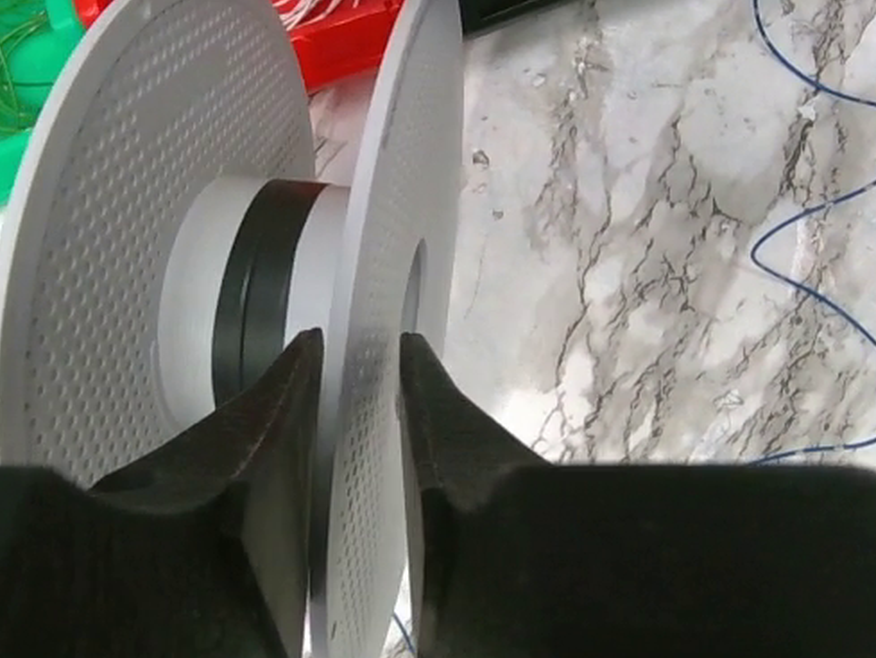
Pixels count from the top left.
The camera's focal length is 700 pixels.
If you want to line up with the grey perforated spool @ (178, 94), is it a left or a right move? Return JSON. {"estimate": "left"}
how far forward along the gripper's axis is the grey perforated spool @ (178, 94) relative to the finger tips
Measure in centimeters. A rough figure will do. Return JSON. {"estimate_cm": 6}
